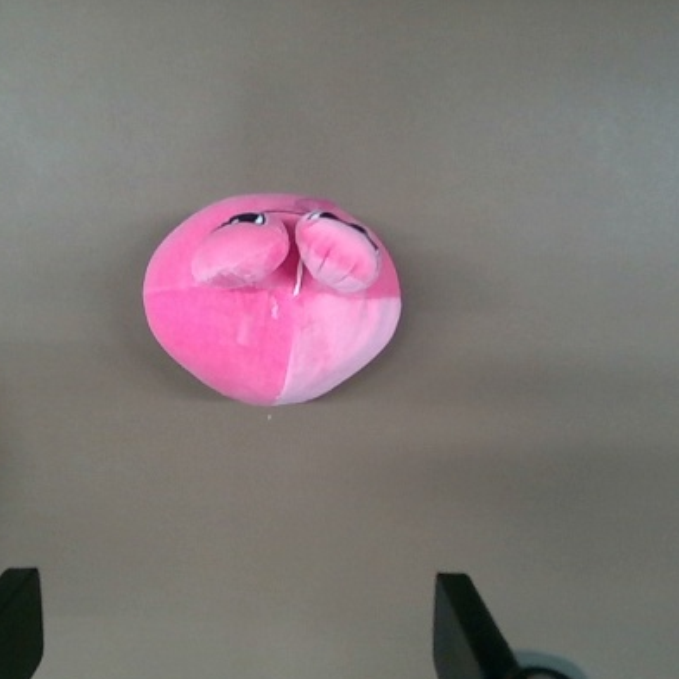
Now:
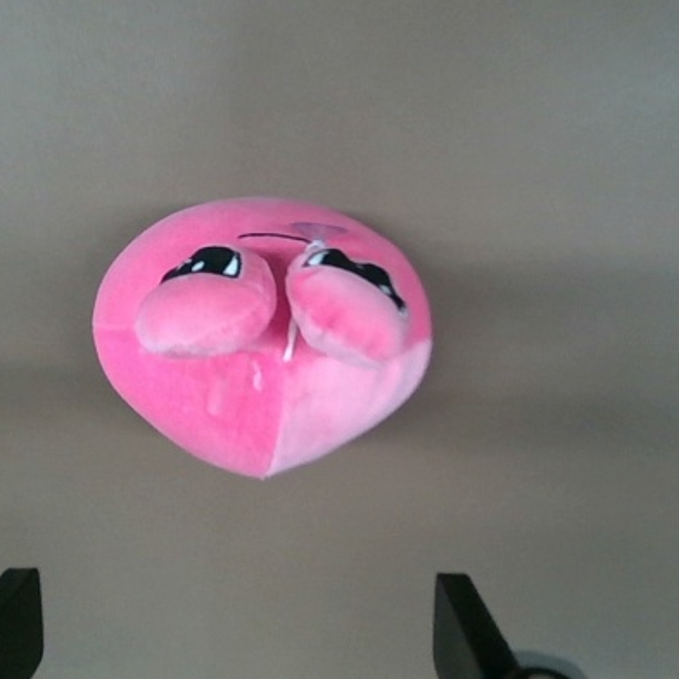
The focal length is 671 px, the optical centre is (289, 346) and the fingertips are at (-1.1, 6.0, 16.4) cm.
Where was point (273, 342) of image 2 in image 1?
[285, 282]
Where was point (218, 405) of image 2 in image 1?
[245, 335]
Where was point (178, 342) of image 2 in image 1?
[226, 266]
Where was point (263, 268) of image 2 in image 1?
[280, 222]
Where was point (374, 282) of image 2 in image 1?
[357, 229]
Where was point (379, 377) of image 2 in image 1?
[362, 314]
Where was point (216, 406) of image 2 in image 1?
[244, 337]
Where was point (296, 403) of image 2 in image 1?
[303, 328]
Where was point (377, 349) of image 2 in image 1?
[361, 270]
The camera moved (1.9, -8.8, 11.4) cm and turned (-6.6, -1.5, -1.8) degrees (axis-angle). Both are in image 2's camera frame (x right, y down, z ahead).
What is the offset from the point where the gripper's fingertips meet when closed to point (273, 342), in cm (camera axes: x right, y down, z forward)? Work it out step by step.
Match in image 1: (285, 282)
Lens distortion: small
Without the rotation = (285, 282) rotated by (6.6, 1.5, 1.8) degrees = (306, 203)
Disparity in y = 203 − 342 = -139 px
Pixels from centre = 203 − 346 = -143 px
Depth = (focal length × move down − pixels from centre × move ahead) ÷ disparity = (671 × (-8.8) − (-143) × 11.4) ÷ (-139) = (-5904.8 − (-1630.2)) ÷ (-139) = -4274.6 ÷ (-139) = 30.8 cm
Right of the camera = (x − centre x) × depth ÷ focal length = (273 − 289) × 30.8 ÷ 671 = -0.7 cm
Down from the camera = (y − centre y) × depth ÷ focal length = (342 − 346) × 30.8 ÷ 671 = -0.2 cm
From the fingertips = (right, down, depth) − fingertips = (-0.7, -0.2, 30.8) − (-1.1, 6.0, 16.4) = (0.4, -6.2, 14.4) cm
Between the fingers? no
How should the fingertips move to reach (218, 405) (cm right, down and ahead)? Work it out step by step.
Match in image 1: (245, 335)
Lens distortion: small
Without the rotation = (245, 335) rotated by (6.6, 1.5, 1.8) degrees = (264, 256)
Disparity in y = 256 − 405 = -149 px
Pixels from centre = 256 − 346 = -90 px
Depth = (focal length × move down − pixels from centre × move ahead) ÷ disparity = (671 × (-8.8) − (-90) × 11.4) ÷ (-149) = (-5904.8 − (-1026)) ÷ (-149) = -4878.8 ÷ (-149) = 32.7 cm
Right of the camera = (x − centre x) × depth ÷ focal length = (218 − 289) × 32.7 ÷ 671 = -3.5 cm
Down from the camera = (y − centre y) × depth ÷ focal length = (405 − 346) × 32.7 ÷ 671 = 2.9 cm
From the fingertips = (right, down, depth) − fingertips = (-3.5, 2.9, 32.7) − (-1.1, 6.0, 16.4) = (-2.4, -3.1, 16.3) cm
Between the fingers? no
